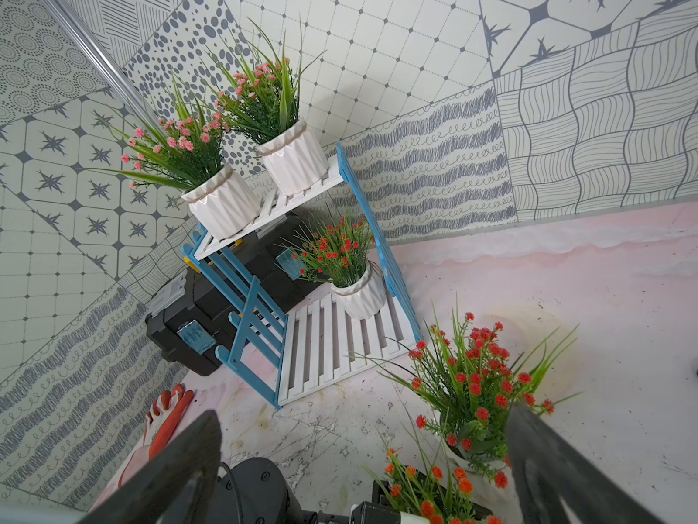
Is the spot at (235,161) nearer to the camera than the spot at (440,233), or the other way round? Answer: The spot at (440,233)
Check whether the distance from the camera to the spot at (525,112) is below 24in. True or false? Answer: True
Who is nearer to the camera, the spot at (295,18) or the spot at (679,431)? Answer: The spot at (679,431)
Estimate the camera's range to the spot at (478,132). A rough figure will do. Answer: 20in
How far is the spot at (478,132) away from the spot at (440,233)? A rough figure will do. Answer: 9in
What distance separates the spot at (607,220) from the camera? A rough figure will do. Answer: 19in
Compute the norm of the vector from the spot at (525,112) to the spot at (295,18). A rough figure will do. Answer: 17in
I want to know how far the spot at (607,220) is from the spot at (679,431). A rough figure will do. Answer: 13in
